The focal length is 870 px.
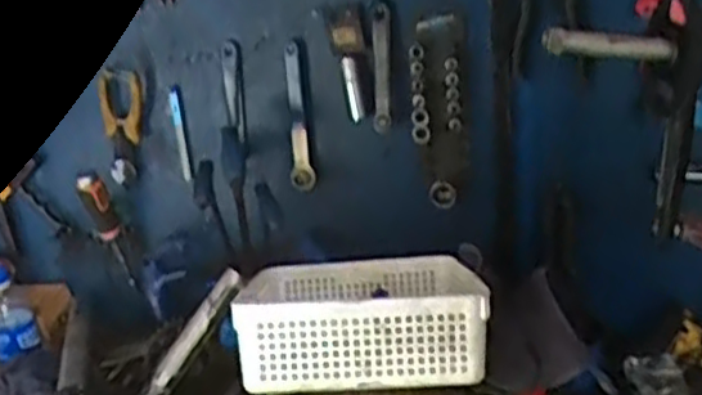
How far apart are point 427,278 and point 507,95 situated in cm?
25.1

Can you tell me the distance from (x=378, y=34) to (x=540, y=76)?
0.207 m

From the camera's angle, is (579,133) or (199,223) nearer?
(579,133)

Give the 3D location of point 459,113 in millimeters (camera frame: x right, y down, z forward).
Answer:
(135, -104, 1089)

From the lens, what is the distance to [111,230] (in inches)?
48.04

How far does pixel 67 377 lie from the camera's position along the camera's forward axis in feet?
3.168

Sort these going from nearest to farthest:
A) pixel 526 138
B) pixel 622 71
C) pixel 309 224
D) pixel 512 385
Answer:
pixel 622 71
pixel 512 385
pixel 526 138
pixel 309 224

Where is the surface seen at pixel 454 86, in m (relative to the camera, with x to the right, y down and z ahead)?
(0.126, -0.134, 1.064)

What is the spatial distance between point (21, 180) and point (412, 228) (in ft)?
1.855

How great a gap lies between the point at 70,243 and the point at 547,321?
2.312 feet

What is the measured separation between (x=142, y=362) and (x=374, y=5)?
520 millimetres

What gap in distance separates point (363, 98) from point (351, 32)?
0.083 meters

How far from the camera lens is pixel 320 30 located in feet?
3.629

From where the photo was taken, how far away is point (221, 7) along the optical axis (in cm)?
112.8

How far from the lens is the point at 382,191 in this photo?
114.6 cm

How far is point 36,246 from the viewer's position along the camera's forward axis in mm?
1286

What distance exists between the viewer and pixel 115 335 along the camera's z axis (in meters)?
1.296

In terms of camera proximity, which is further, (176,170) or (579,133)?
(176,170)

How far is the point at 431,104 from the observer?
3.584 feet

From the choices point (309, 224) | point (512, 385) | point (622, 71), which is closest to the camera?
point (622, 71)

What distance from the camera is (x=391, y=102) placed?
110.1 centimetres

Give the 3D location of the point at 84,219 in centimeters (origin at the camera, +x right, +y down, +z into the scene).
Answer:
(-38.4, 3.1, 125.5)

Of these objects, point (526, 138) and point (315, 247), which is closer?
point (526, 138)
